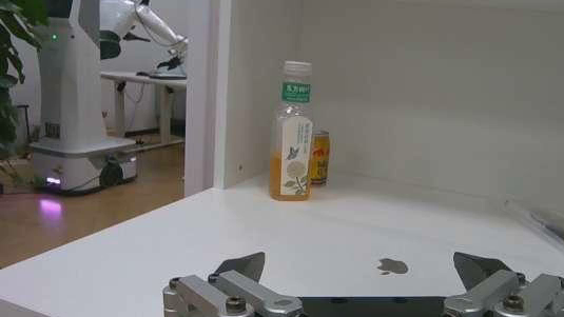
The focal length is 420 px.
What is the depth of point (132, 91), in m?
4.193
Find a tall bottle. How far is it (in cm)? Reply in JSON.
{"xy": [291, 127], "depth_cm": 59.2}
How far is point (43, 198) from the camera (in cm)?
253.4
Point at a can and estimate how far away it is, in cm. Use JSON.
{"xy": [322, 139], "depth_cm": 68.9}
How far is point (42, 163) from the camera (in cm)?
255.0
